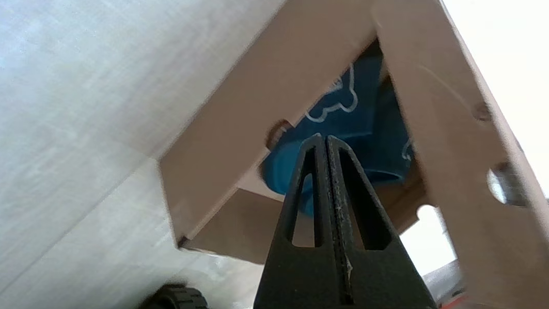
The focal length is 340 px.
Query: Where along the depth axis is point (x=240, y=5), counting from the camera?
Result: Approx. 30.3 cm.
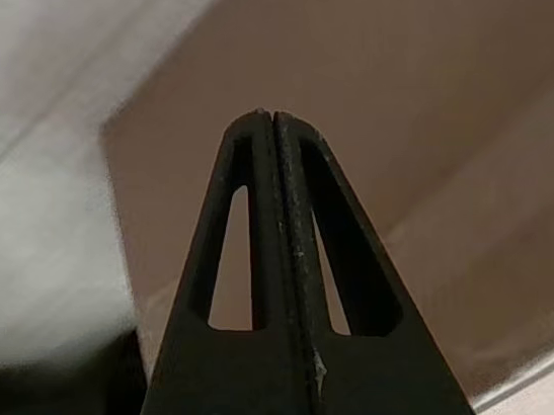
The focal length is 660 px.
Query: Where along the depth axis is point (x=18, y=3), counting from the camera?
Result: Approx. 19.4 cm.
